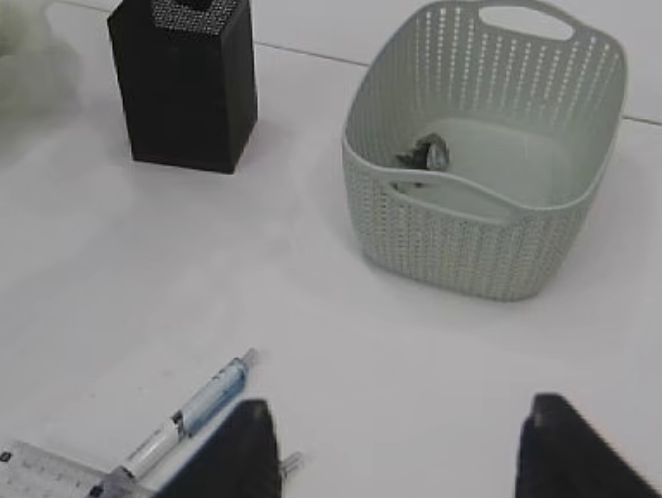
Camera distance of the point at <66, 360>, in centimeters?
48.8 centimeters

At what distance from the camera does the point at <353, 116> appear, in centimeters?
51.1 centimeters

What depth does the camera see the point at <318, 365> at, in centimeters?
48.4 centimeters

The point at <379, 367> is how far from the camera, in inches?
19.0 inches

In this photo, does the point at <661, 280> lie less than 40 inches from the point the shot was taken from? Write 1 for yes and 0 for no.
1

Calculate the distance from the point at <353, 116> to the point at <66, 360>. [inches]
8.4 inches

